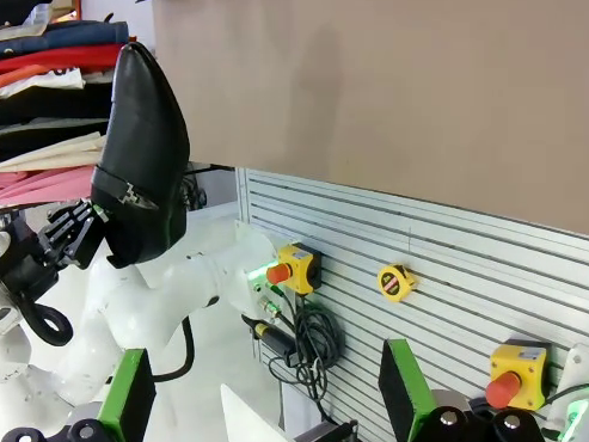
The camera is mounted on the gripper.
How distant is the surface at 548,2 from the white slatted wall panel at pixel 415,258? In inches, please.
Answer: 17.8 in.
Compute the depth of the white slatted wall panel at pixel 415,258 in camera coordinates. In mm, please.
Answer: 677 mm.
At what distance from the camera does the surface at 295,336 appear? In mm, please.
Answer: 944 mm.
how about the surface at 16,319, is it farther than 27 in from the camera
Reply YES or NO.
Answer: NO.
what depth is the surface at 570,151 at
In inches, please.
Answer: 12.8 in.
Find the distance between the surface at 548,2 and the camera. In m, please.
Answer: 0.298 m.
